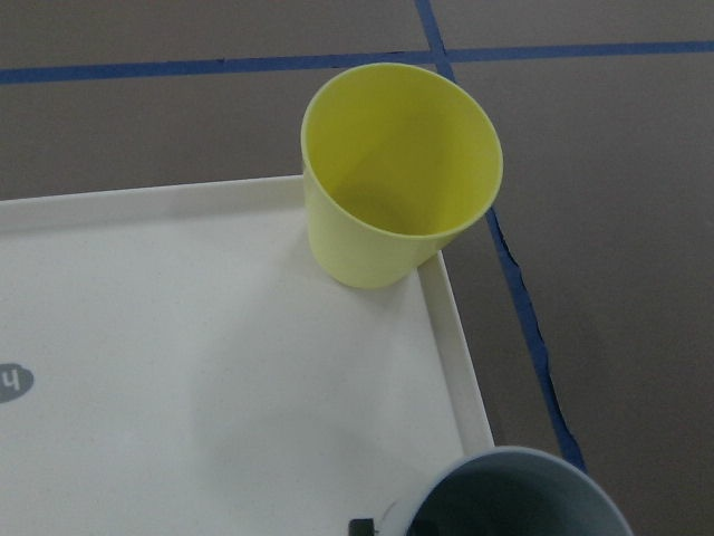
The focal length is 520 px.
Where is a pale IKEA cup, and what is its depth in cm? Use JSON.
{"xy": [403, 159], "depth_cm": 24.8}
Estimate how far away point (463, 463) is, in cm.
14.8
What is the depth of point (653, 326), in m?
0.281
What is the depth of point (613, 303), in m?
0.282
